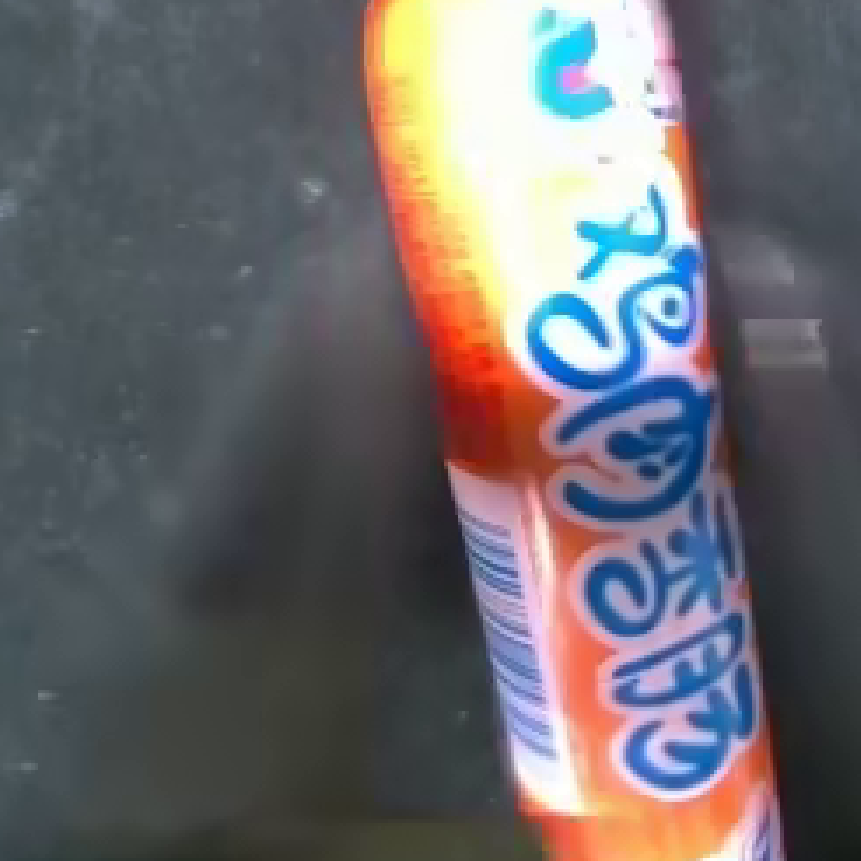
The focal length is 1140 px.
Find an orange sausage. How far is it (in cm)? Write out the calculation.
Pixel: (589, 407)
Opposite edges: (436, 407), (715, 362)
Size in pixels = √((715 − 436)² + (407 − 362)²) = 283 px
Physical size ≈ 2.8 cm
Depth = focal length × physical size / size in pixels = 1140 × 2.8 / 283 = 11.3 cm
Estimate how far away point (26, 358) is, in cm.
12.3
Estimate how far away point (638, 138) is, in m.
0.103
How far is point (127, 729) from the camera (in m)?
0.137
